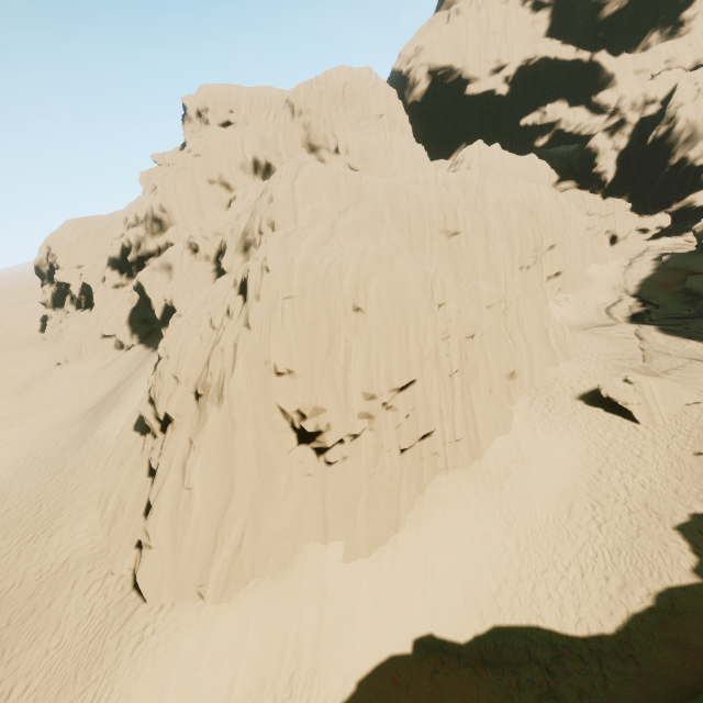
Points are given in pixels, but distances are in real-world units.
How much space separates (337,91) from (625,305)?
4050cm

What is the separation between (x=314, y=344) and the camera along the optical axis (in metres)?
14.2

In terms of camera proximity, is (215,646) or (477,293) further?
(477,293)

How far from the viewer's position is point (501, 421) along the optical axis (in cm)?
1880

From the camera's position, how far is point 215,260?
1074 inches

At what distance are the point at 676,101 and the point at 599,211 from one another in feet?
38.2

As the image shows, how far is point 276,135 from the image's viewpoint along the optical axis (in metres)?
37.4

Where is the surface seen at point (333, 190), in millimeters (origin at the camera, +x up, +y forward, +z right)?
(11288, 24656, -1271)

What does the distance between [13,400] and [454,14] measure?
69.6 metres

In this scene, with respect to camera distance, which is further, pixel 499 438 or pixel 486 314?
pixel 486 314

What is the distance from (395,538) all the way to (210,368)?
33.2 feet

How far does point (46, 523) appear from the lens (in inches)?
632

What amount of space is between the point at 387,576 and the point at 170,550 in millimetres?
7567

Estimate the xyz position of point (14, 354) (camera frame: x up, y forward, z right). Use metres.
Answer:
(-0.36, 46.62, -44.66)

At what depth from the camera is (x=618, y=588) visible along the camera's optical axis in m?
12.2

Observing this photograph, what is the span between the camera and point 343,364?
44.9ft

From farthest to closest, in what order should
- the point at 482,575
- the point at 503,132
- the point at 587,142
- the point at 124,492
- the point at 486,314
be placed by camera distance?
the point at 503,132 > the point at 587,142 > the point at 486,314 > the point at 124,492 > the point at 482,575

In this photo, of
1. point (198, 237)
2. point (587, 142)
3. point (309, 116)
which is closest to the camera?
point (198, 237)

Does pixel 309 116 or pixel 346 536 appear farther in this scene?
pixel 309 116

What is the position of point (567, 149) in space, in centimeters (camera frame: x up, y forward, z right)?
(2873, 5009, 3076)

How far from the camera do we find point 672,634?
418 inches

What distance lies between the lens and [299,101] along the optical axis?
3838 cm

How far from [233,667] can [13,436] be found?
79.9 ft
